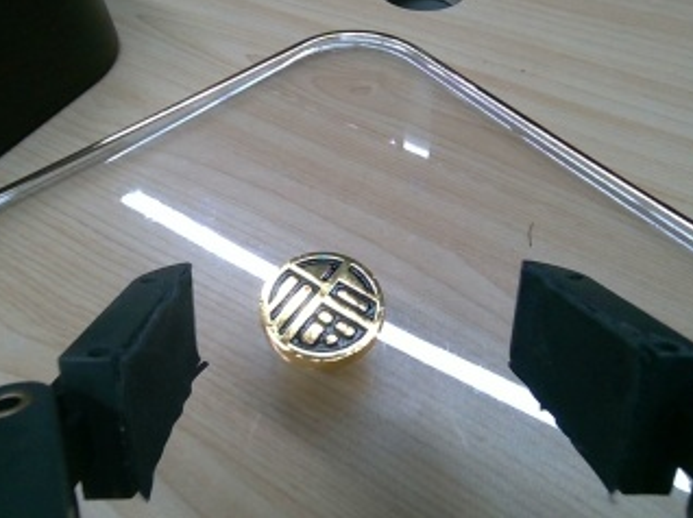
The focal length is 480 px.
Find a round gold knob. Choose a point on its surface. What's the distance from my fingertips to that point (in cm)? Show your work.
Where the fingertips would meet: pixel (350, 284), depth ≈ 11.2 cm
Round gold knob: pixel (323, 305), depth ≈ 12.4 cm
Forward = object depth - fingertip depth = 12.4 - 11.2 = 1.2 cm
Right of the fingertips ≈ -0.6 cm
Down from the fingertips ≈ 0.6 cm
Straight-line distance = √(forward² + right² + down²) = √(1.2² + (-0.6)² + 0.6²) = 1.5 cm
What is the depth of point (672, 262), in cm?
16.0
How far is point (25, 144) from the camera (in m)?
0.204
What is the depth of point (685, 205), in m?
0.174
